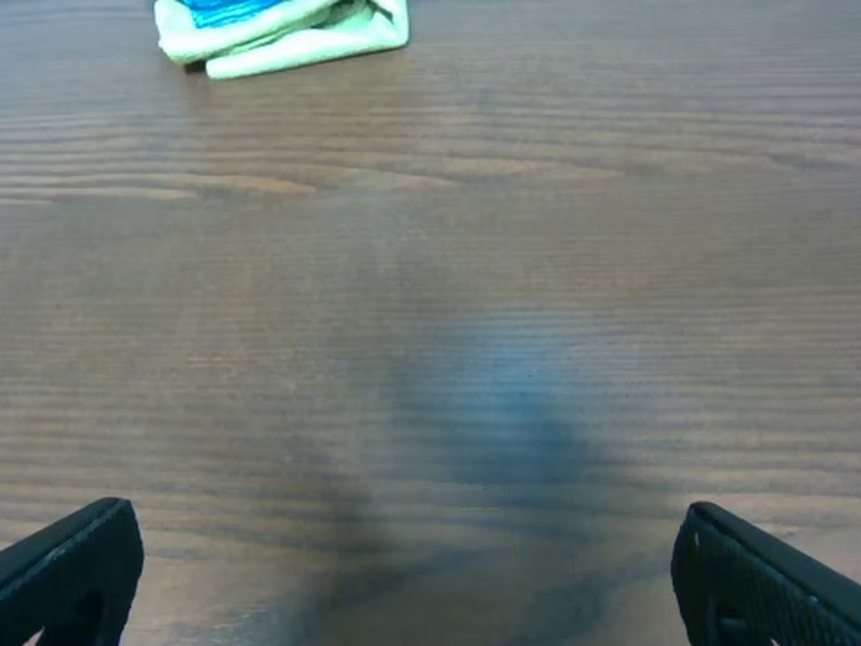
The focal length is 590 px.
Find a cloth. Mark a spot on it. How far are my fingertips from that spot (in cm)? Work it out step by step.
Where the fingertips would meet: at (394, 530), depth ≈ 9.5 cm
Cloth: at (255, 36), depth ≈ 35.0 cm
Ahead = object depth - fingertip depth = 35.0 - 9.5 = 25.5 cm
Right of the fingertips ≈ -8.6 cm
Down from the fingertips ≈ -20.7 cm
Total distance = sqrt(ahead^2 + right^2 + down^2) = sqrt(25.5^2 + (-8.6)^2 + (-20.7)^2) = 34.0 cm
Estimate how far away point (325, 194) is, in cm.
30.1
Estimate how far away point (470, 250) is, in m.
0.276
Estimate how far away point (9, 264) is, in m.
0.279
